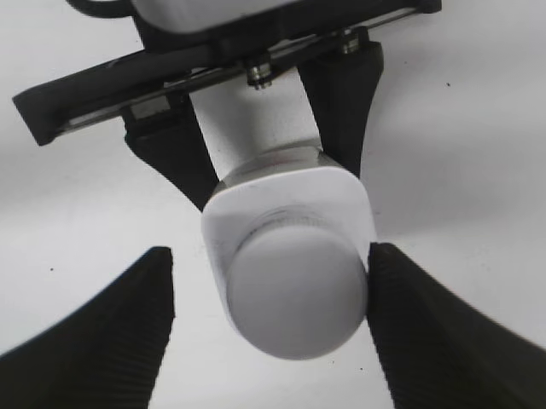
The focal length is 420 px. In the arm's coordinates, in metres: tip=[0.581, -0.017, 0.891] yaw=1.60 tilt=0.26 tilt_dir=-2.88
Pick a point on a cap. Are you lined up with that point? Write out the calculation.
Cap: at (294, 294)
Going straight down, the gripper lands at: (270, 276)
Gap right in the picture ≈ 0.006 m
Gap up in the picture ≈ 0.000 m
Picture right, in the arm's axes = (cos(yaw), sin(yaw)) = (cos(1.60), sin(1.60)) = (-0.029, 1.000)
Picture up, in the arm's axes = (-sin(yaw), cos(yaw)) = (-1.000, -0.029)
Move = gap right * picture right + gap up * picture up = 0.006 * (-0.029, 1.000) + 0.000 * (-1.000, -0.029) = (0.000, 0.006) m
Goal = tip + move = (0.581, -0.017) + (0.000, 0.006) = (0.581, -0.011) m
Distance to move = sqrt(0.000^2 + 0.006^2) = 0.006 m
Lined up (within 0.02 m)? 0.006 < 0.02, so yes
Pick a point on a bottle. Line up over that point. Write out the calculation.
Bottle: at (286, 200)
Going straight down, the gripper lands at: (270, 276)
Gap right in the picture ≈ 0.004 m
Gap up in the picture ≈ 0.019 m
Picture right, in the arm's axes = (cos(yaw), sin(yaw)) = (cos(1.60), sin(1.60)) = (-0.029, 1.000)
Picture up, in the arm's axes = (-sin(yaw), cos(yaw)) = (-1.000, -0.029)
Move = gap right * picture right + gap up * picture up = 0.004 * (-0.029, 1.000) + 0.019 * (-1.000, -0.029) = (-0.019, 0.003) m
Goal = tip + move = (0.581, -0.017) + (-0.019, 0.003) = (0.562, -0.014) m
Distance to move = sqrt((-0.019)^2 + 0.003^2) = 0.019 m
Lined up to begin with (within 0.02 m)? 0.019 < 0.02, so yes
